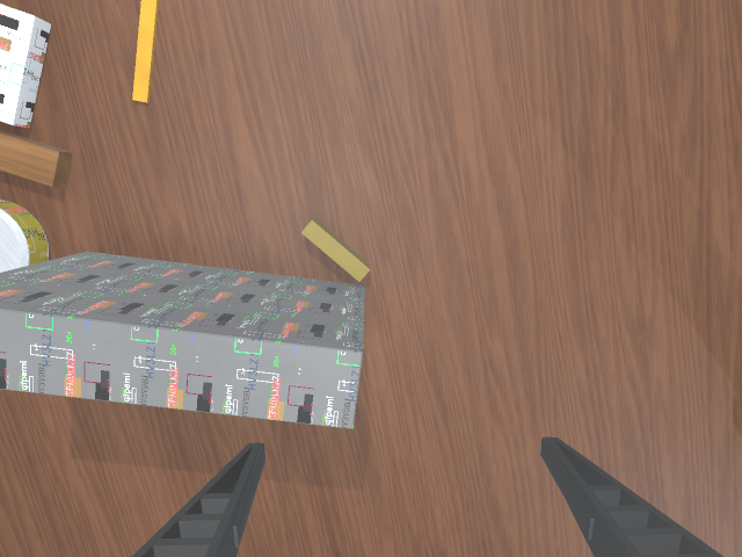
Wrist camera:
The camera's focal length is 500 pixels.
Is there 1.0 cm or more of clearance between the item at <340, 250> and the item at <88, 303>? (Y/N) N
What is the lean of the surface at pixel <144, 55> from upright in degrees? 90
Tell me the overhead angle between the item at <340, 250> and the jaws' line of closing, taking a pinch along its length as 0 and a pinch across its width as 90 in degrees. 42
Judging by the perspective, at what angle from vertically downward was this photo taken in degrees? 11
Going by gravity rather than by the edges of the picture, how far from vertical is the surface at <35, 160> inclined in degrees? 90
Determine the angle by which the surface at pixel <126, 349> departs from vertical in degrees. 90
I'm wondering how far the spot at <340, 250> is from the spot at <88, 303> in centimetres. 19.9
